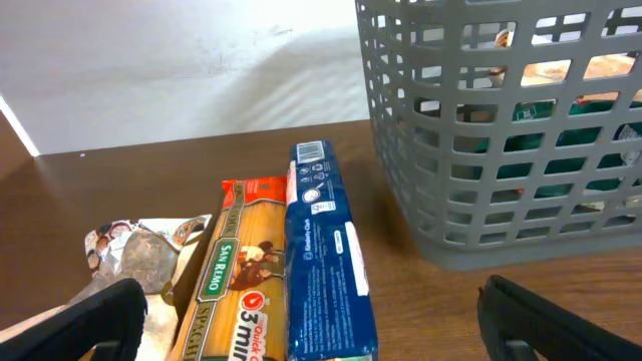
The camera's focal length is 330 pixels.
Relative to the spaghetti packet at (236, 286), is the gripper positioned on the left or the right in this image?
Answer:
right
Would the gripper's fingertips need to travel more than 30 cm in a straight line to reach the blue packet at (323, 251)? (yes/no)
Answer:
no
